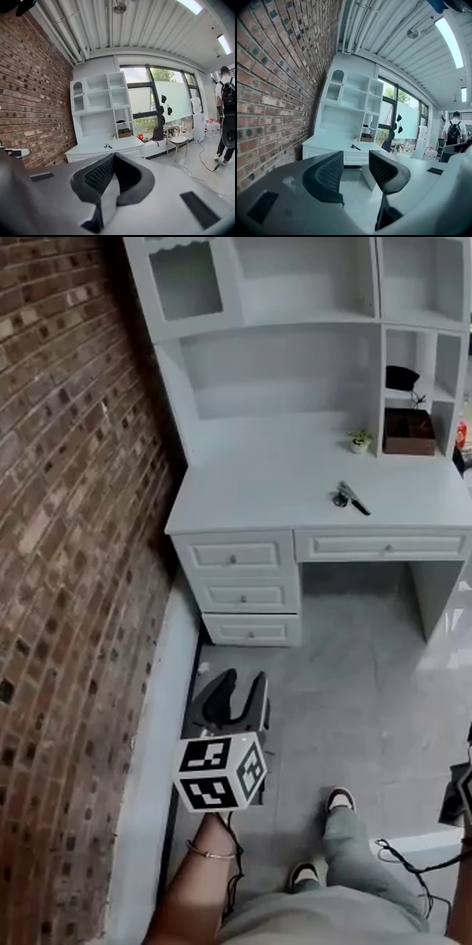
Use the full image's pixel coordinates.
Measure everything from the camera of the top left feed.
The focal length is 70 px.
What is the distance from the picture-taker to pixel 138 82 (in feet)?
5.72

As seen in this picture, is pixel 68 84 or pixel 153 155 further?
pixel 153 155

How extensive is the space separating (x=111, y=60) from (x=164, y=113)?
80.32 inches

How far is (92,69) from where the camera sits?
1.38 meters

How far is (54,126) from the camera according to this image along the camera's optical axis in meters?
0.71

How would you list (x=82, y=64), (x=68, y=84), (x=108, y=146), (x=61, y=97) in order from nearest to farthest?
1. (x=108, y=146)
2. (x=61, y=97)
3. (x=68, y=84)
4. (x=82, y=64)

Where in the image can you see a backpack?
[228, 101]

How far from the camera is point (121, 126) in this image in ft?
4.58

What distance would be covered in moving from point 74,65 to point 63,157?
2.01m

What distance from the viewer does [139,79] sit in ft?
5.90

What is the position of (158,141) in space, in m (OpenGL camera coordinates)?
(0.995, -0.566, -1.489)

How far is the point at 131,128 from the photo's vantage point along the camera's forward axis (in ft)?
3.77

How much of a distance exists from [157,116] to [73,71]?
8.140ft

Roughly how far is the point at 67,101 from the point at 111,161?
139.1 cm

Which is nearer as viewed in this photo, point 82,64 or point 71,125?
point 71,125

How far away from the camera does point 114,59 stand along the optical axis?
1.41m

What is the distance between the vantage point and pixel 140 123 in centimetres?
178.6

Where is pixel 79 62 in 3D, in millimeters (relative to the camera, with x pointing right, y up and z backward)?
(-843, 1256, -1203)
